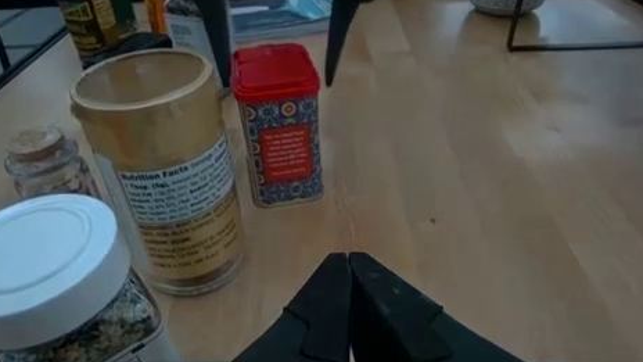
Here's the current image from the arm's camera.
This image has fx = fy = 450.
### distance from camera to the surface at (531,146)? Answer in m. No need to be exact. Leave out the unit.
0.34

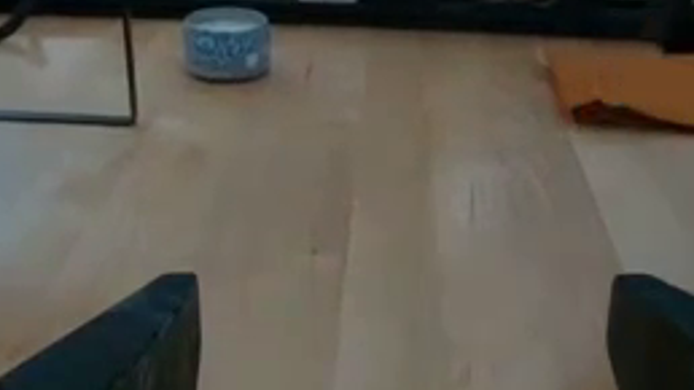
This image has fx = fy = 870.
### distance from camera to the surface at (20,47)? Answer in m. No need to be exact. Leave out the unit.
0.68

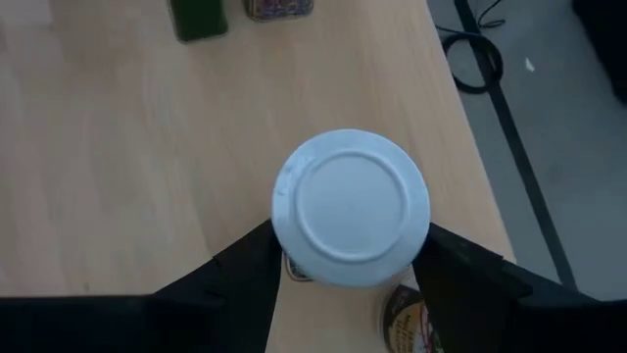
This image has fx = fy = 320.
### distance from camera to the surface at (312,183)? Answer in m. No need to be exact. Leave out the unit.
0.09

